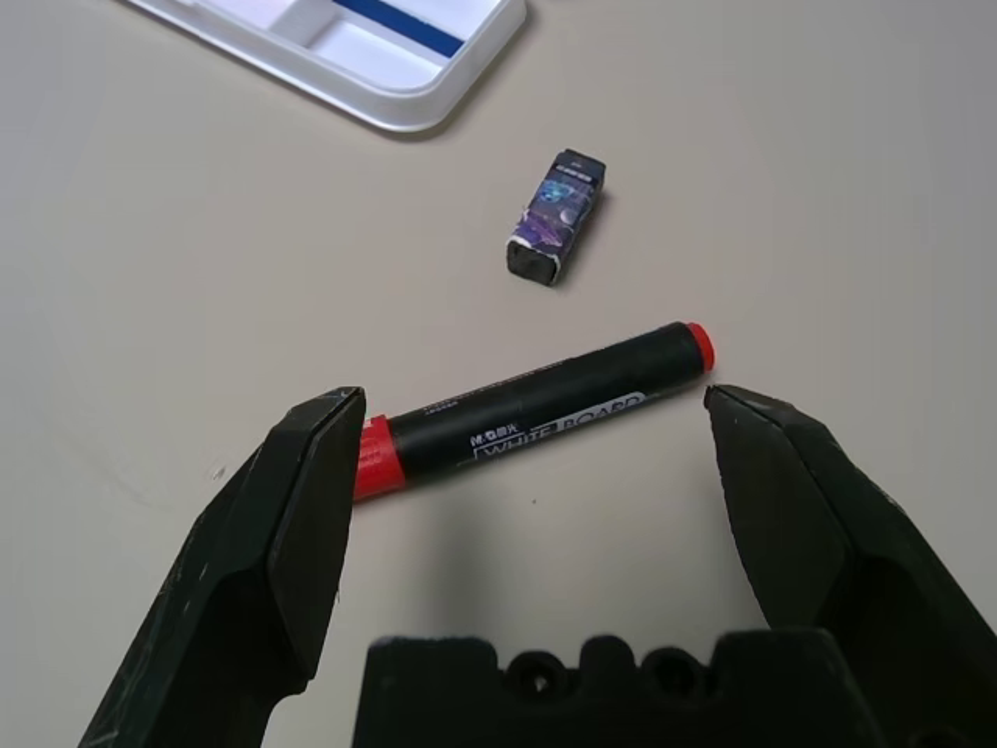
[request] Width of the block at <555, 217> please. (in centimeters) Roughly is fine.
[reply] 2 centimeters
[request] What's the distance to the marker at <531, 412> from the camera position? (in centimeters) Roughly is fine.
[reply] 16 centimeters
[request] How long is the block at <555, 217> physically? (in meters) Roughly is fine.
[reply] 0.05 meters
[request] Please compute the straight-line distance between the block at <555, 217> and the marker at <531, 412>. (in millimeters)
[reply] 64 millimeters
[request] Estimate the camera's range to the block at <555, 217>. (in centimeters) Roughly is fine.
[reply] 19 centimeters
